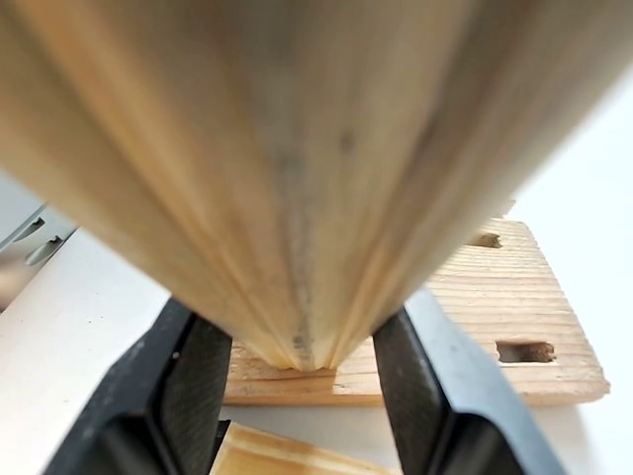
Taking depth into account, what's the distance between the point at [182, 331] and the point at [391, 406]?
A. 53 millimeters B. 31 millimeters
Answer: A
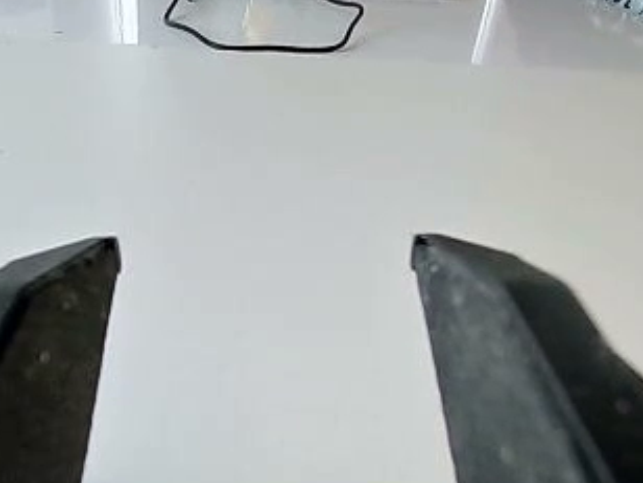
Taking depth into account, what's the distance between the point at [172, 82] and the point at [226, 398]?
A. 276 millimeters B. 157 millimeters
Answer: A
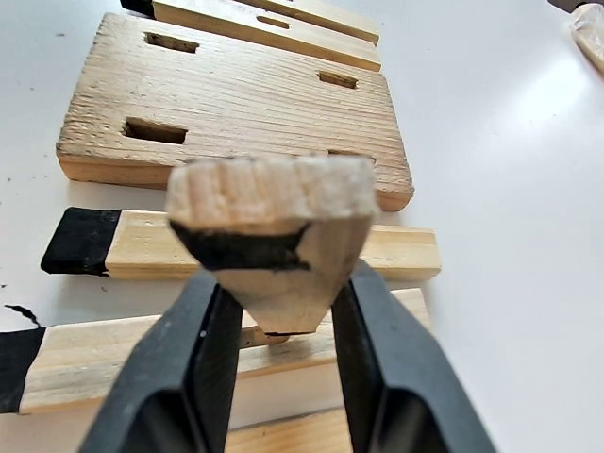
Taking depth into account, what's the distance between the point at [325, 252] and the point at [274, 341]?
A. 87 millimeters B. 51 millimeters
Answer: A
